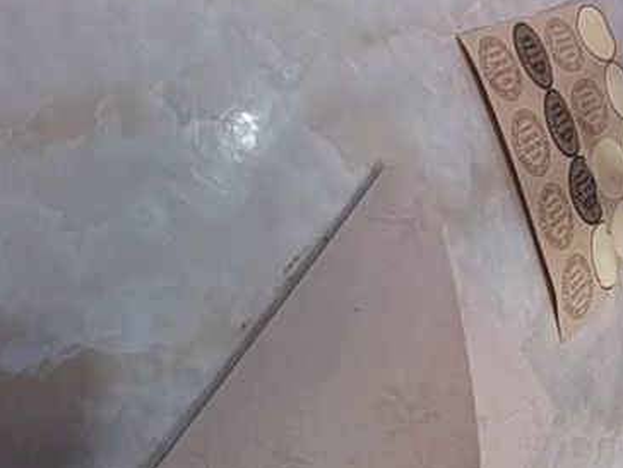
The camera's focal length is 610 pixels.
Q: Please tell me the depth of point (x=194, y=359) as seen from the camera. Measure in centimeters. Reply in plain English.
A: Point (x=194, y=359) has a depth from the camera of 12.5 centimeters.
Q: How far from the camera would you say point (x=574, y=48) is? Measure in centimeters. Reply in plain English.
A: The depth of point (x=574, y=48) is 23.9 centimeters.
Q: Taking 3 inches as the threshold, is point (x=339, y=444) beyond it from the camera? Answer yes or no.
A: Yes.
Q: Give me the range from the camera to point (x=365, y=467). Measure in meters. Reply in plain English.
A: In this image, the depth of point (x=365, y=467) is roughly 0.147 meters.
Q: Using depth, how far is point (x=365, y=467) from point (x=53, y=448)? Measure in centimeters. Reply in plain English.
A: A straight line from point (x=365, y=467) to point (x=53, y=448) would be 7.9 centimeters long.
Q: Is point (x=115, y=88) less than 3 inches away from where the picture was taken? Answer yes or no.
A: No.
